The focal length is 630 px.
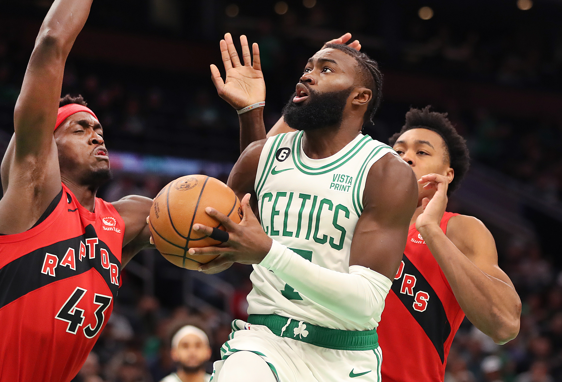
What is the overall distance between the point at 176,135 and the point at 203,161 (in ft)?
3.21

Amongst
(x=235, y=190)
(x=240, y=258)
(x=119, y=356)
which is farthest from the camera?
(x=119, y=356)

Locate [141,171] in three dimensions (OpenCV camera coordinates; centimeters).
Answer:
(-273, -38, 1241)

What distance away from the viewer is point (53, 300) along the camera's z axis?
12.7 feet

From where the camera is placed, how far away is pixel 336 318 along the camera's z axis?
3.39m

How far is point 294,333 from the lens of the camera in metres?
3.36

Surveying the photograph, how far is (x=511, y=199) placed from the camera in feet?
51.4

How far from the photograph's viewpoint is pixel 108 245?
4.28 m

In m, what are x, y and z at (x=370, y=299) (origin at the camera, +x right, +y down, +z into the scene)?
(0.44, 0.53, 3.11)

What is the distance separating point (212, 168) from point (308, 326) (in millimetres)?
9749

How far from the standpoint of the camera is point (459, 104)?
17.4 m

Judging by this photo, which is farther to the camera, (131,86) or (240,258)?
(131,86)

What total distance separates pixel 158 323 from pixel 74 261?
19.8 feet

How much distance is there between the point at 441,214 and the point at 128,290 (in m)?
7.54

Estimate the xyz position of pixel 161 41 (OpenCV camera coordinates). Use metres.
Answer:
(-2.92, -3.66, 15.53)

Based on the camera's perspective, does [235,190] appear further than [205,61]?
No

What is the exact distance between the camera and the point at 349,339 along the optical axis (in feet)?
11.2

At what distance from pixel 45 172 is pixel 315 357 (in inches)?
75.1

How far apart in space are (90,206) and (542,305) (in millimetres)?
10573

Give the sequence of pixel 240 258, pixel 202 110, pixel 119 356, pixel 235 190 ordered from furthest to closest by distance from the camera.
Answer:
1. pixel 202 110
2. pixel 119 356
3. pixel 235 190
4. pixel 240 258

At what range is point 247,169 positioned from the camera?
387cm

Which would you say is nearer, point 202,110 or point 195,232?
point 195,232

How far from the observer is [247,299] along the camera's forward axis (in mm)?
3561
